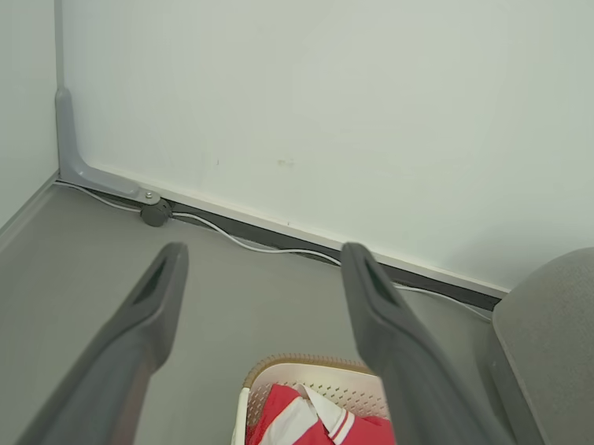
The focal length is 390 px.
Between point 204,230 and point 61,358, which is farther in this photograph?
point 204,230

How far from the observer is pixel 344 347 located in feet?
2.135

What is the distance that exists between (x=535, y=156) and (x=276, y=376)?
1.820ft

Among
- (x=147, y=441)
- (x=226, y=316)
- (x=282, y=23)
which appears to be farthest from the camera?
(x=226, y=316)

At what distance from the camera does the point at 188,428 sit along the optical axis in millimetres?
463

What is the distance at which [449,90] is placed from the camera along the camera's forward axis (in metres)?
0.606

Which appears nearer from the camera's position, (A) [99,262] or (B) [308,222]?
(A) [99,262]

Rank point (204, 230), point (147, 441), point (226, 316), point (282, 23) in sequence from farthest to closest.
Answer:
1. point (204, 230)
2. point (226, 316)
3. point (282, 23)
4. point (147, 441)

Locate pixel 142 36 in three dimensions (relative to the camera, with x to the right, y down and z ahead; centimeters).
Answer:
(-22.6, -27.3, 54.3)

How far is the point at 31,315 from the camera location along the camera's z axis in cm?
48.7

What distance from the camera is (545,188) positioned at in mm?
708

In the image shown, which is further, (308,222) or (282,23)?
(308,222)

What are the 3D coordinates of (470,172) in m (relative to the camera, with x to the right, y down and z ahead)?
(0.294, -0.084, 0.691)

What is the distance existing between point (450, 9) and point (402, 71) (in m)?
0.096

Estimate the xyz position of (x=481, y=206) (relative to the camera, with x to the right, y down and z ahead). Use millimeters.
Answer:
(331, -28, 733)

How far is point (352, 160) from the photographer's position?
26.62 inches

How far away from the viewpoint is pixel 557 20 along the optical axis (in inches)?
21.47

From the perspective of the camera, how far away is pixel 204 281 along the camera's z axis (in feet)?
2.120

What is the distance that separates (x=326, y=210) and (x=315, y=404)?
381 mm

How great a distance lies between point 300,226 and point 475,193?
317 millimetres

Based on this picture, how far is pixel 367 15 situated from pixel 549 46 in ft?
0.847

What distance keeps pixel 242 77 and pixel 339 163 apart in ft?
0.712

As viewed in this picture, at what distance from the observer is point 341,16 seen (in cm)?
54.0
